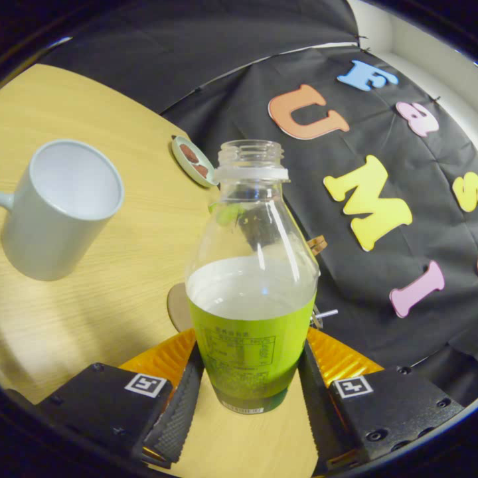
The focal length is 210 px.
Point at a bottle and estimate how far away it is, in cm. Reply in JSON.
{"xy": [252, 269], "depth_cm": 8.5}
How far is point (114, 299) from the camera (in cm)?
17.5
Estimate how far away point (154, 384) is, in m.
0.062
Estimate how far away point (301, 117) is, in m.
0.699
